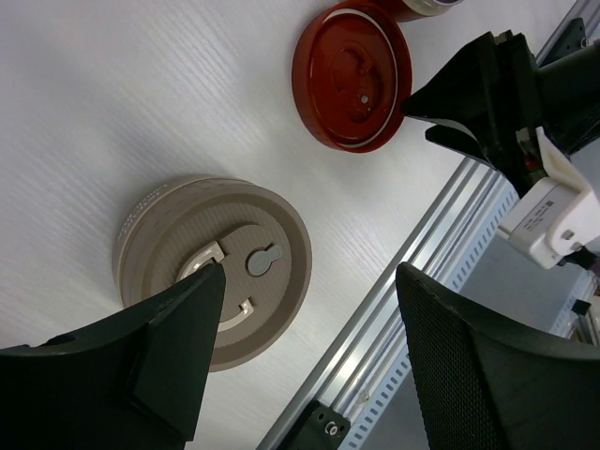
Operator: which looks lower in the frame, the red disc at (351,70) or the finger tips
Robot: The finger tips
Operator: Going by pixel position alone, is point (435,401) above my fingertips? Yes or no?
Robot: No
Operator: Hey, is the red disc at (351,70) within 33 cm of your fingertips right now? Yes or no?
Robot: Yes
